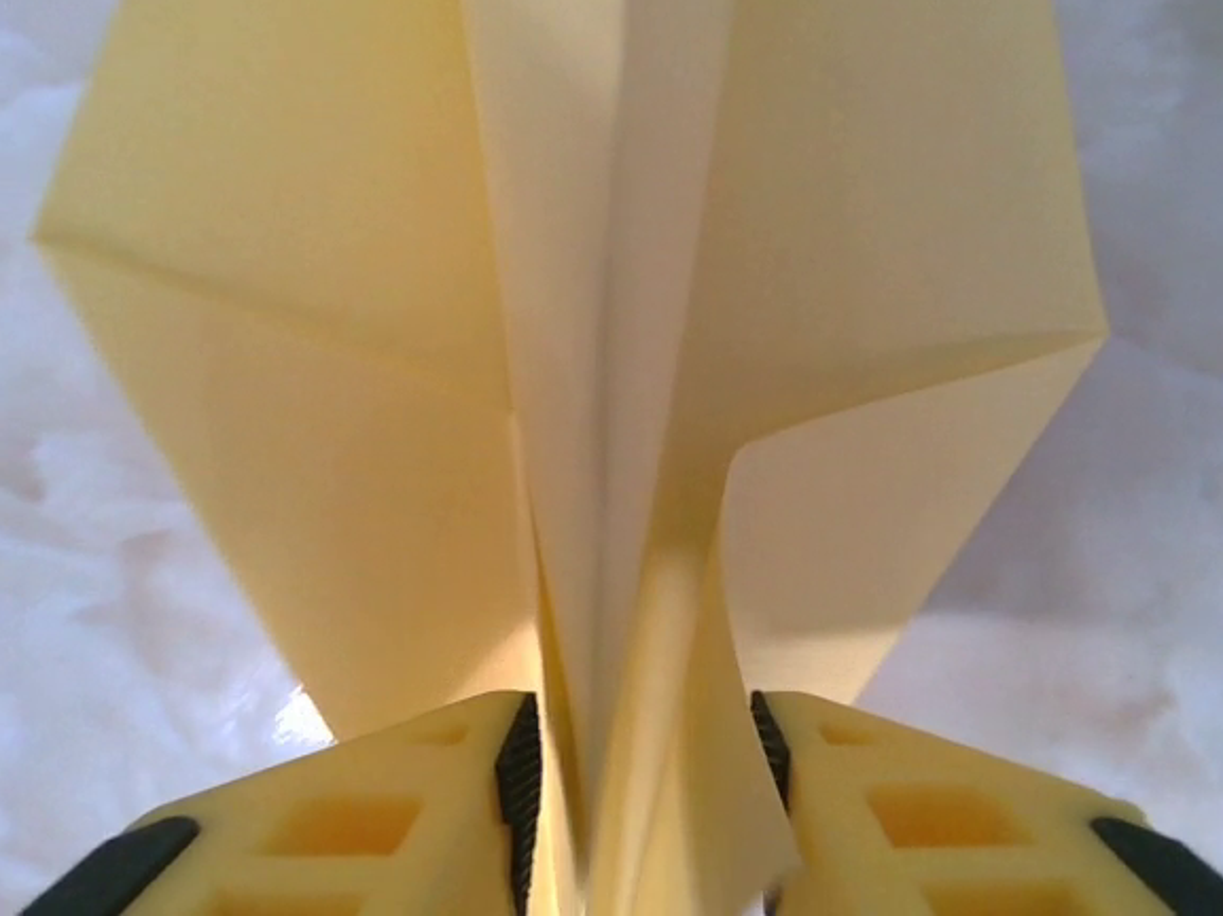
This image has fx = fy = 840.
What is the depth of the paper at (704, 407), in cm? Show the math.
True size ~ 11.7 cm
Opposite edges: (138, 407), (1056, 407)
Size in the image = 1056 - 138 = 918 px
Distance = focal length * true size / size in the image = 840 * 11.7 / 918 = 10.7 cm
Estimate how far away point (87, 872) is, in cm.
5.8
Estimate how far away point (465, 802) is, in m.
0.07
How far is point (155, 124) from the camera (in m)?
0.10
